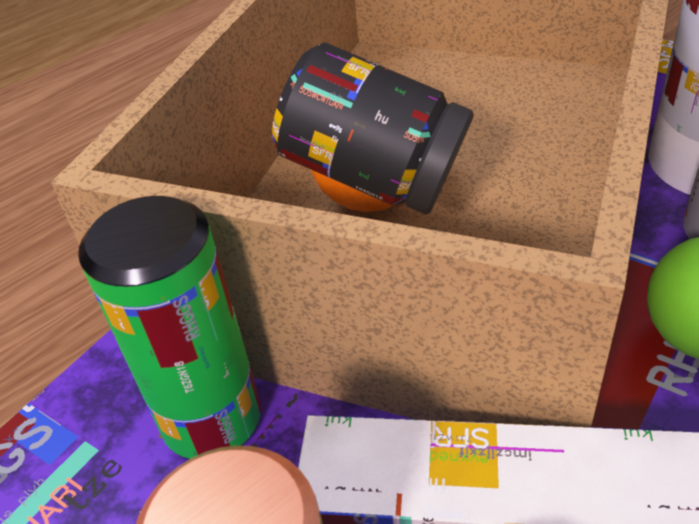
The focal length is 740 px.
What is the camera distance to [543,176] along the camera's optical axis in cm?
50.9

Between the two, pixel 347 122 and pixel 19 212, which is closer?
pixel 347 122

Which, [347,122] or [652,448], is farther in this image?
[347,122]

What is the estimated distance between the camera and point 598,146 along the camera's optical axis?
0.528 m

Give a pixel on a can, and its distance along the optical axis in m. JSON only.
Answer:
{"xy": [173, 320], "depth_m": 0.301}

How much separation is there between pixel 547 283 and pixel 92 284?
0.583 feet

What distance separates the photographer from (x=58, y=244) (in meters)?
0.509

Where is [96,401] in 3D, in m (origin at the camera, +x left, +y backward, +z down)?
(0.139, -0.408, 0.076)

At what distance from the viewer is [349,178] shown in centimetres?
39.4

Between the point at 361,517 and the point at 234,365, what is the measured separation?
89 mm

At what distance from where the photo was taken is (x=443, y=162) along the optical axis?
0.373m

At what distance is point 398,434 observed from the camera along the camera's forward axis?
33.4 centimetres

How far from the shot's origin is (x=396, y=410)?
383mm

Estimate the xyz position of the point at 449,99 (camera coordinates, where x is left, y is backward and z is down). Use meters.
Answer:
(-0.079, -0.588, -0.128)

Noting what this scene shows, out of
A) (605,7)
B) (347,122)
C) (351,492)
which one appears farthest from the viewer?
(605,7)

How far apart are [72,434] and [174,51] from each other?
41.9 centimetres

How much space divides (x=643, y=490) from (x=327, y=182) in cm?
25.1

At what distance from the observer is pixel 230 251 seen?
0.341 meters
